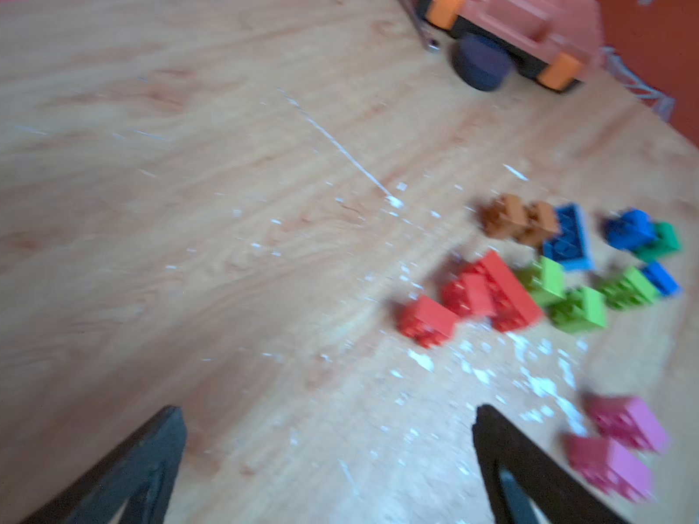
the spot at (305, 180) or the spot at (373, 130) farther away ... spot at (373, 130)
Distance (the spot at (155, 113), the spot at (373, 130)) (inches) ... 8.5
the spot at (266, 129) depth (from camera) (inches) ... 11.1
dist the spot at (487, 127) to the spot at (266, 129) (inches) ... 10.9
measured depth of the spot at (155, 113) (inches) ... 9.9
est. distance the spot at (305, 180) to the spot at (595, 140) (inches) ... 17.0
